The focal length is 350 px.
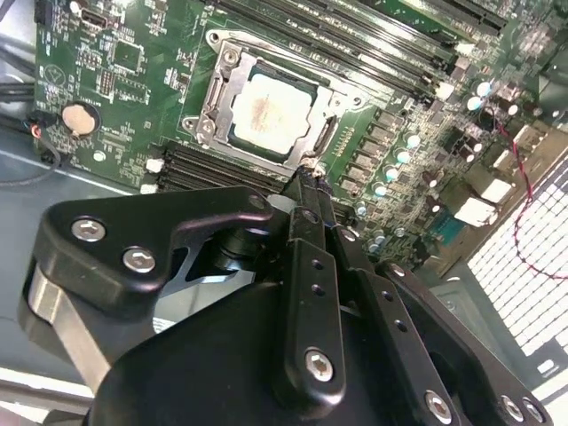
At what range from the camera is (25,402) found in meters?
0.14

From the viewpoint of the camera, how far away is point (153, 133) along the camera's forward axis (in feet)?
0.77

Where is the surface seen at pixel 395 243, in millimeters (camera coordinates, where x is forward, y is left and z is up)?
(285, -91, -26)

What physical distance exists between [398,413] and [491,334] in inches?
7.09

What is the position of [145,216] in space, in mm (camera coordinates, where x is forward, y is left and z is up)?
(81, 32, -1)

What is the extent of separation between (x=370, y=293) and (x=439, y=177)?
185 millimetres

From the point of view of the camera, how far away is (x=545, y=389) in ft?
0.57

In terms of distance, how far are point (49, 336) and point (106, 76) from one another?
0.19m

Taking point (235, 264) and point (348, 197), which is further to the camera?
point (348, 197)

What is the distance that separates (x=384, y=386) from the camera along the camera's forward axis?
0.07 meters

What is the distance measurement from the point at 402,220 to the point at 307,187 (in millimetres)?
152

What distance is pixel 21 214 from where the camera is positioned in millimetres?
202

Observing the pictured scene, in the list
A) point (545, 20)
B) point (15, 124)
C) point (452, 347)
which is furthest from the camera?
point (15, 124)

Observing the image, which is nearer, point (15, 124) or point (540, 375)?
point (540, 375)

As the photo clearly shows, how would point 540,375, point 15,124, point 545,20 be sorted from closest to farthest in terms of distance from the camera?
point 540,375 < point 545,20 < point 15,124

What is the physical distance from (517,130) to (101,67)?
260mm

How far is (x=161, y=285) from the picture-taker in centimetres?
6.9

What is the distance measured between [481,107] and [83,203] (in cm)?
23.3

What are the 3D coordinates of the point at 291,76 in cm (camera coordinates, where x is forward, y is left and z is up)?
(21.1, -0.6, 8.1)

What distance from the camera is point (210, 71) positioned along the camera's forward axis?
21.3cm

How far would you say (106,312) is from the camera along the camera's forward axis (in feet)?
0.22

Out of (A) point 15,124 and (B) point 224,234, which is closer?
(B) point 224,234

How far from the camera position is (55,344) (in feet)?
0.25
